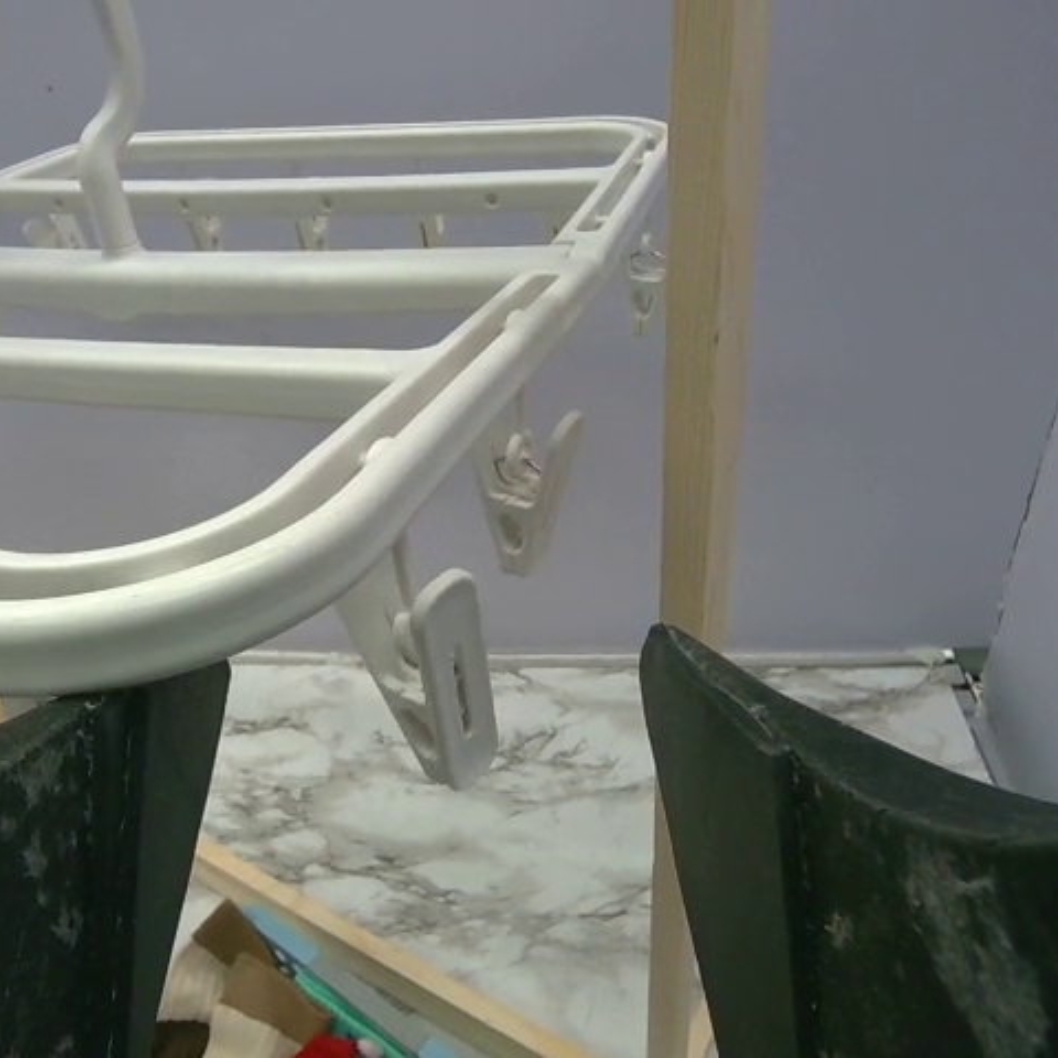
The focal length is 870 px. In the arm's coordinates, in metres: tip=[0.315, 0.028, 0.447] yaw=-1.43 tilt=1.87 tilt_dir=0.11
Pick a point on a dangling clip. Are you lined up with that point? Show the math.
Dangling clip: at (455, 664)
Where the gripper would land if it went straight down: (427, 648)
Offset right in the picture ~ 0.004 m
Offset up in the picture ~ 0.008 m
Picture right, in the arm's axes = (cos(yaw), sin(yaw)) = (cos(-1.43), sin(-1.43)) = (0.140, -0.990)
Picture up, in the arm's axes = (-sin(yaw), cos(yaw)) = (0.990, 0.140)
Move = offset right * picture right + offset up * picture up = 0.004 * (0.140, -0.990) + 0.008 * (0.990, 0.140) = (0.008, -0.003) m
New position = tip + move = (0.315, 0.028) + (0.008, -0.003) = (0.323, 0.025) m
Length of the move = sqrt(0.008**2 + (-0.003)**2) = 0.009 m
Lined up (within 0.02 m)? 0.009 < 0.02, so yes
